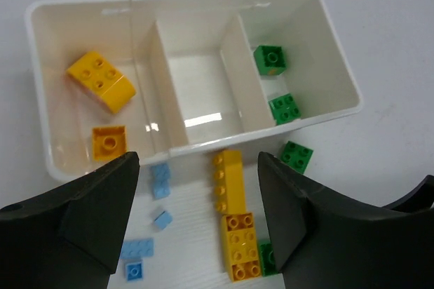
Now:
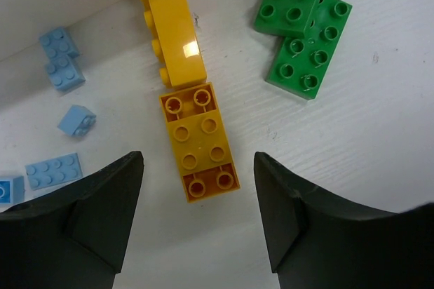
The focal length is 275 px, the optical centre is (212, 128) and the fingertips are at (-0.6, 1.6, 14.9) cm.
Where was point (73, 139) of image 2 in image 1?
[155, 229]
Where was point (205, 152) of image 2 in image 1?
[246, 252]
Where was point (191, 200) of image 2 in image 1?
[235, 280]
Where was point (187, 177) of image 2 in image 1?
[235, 266]
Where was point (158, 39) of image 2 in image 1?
[224, 186]
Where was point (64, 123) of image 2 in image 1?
[152, 217]
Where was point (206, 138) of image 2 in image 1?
[248, 244]
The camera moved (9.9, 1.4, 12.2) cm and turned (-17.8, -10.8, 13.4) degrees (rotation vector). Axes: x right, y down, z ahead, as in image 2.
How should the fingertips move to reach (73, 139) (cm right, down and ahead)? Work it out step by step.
In image 1: (155, 229)
Lens distortion: small
Corrected for the turn = (155, 229) rotated by (17.8, 10.8, -13.4) degrees = (223, 143)
Disparity in x = 223 - 73 = 150 px
Pixels from centre = 223 - 212 = 11 px
Depth = (focal length * move right - pixels from centre * move ahead) / disparity = (275 * 9.9 - 11 * 12.2) / 150 = (2722.5 - 134.2) / 150 = 2588.3 / 150 = 17.3 cm
Right of the camera = (x - centre x) * depth / focal length = (73 - 212) * 17.3 / 275 = -8.7 cm
Down from the camera = (y - centre y) * depth / focal length = (139 - 128) * 17.3 / 275 = 0.7 cm
Offset = (right, down, depth) - fingertips = (-8.7, 0.7, 17.3) - (-0.6, 1.6, 14.9) = (-8.1, -0.9, 2.4) cm
Would the fingertips close on that exact spot? no
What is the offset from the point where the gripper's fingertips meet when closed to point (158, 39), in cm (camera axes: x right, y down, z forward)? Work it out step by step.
In image 1: (224, 186)
Lens distortion: small
Corrected for the turn = (224, 186) rotated by (17.8, 10.8, -13.4) degrees = (280, 90)
Disparity in x = 280 - 158 = 122 px
Pixels from centre = 280 - 212 = 68 px
Depth = (focal length * move right - pixels from centre * move ahead) / disparity = (275 * 9.9 - 68 * 12.2) / 122 = (2722.5 - 829.6) / 122 = 1892.9 / 122 = 15.5 cm
Right of the camera = (x - centre x) * depth / focal length = (158 - 212) * 15.5 / 275 = -3.0 cm
Down from the camera = (y - centre y) * depth / focal length = (39 - 128) * 15.5 / 275 = -5.0 cm
Offset = (right, down, depth) - fingertips = (-3.0, -5.0, 15.5) - (-0.6, 1.6, 14.9) = (-2.4, -6.6, 0.6) cm
Would the fingertips close on that exact spot? no
